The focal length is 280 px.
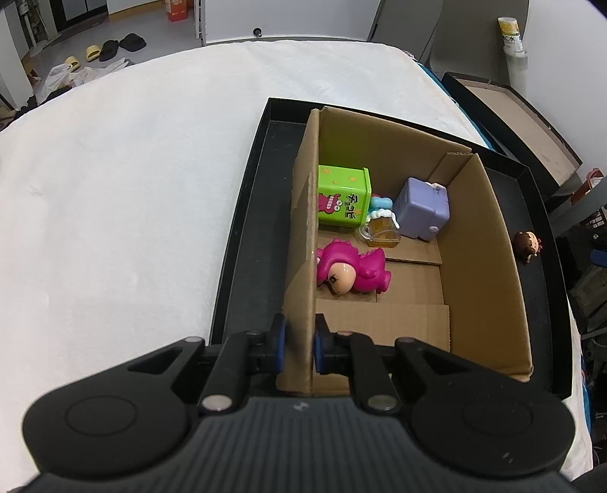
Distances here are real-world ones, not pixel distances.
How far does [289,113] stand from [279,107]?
1.5 centimetres

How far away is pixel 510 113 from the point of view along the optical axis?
20.54 inches

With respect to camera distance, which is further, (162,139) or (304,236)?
(162,139)

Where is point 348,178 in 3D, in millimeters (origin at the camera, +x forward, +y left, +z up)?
(218, -39, 59)

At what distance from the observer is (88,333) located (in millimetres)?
196

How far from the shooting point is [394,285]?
24.0 cm

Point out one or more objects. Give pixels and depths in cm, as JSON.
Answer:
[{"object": "cardboard box", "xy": [482, 266], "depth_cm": 19.4}, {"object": "green cube", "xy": [341, 196], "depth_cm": 21.5}, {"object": "purple cube", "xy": [421, 209], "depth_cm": 23.0}, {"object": "small amber bottle", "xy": [384, 230], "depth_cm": 24.1}, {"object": "white cloth-covered table", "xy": [133, 171], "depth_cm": 27.0}]

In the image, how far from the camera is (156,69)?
13.86 inches

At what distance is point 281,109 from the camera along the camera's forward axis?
1.032 feet

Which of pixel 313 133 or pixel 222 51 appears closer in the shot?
pixel 313 133

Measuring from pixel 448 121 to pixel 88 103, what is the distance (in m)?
0.583

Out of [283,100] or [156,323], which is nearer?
[156,323]

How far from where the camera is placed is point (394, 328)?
21.4 centimetres

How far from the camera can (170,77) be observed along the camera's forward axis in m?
0.345

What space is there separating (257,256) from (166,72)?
0.360 m

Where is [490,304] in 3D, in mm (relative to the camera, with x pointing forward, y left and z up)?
(180, -148, -40)

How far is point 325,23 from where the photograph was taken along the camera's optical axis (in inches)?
44.72

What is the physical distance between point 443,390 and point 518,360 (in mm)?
143
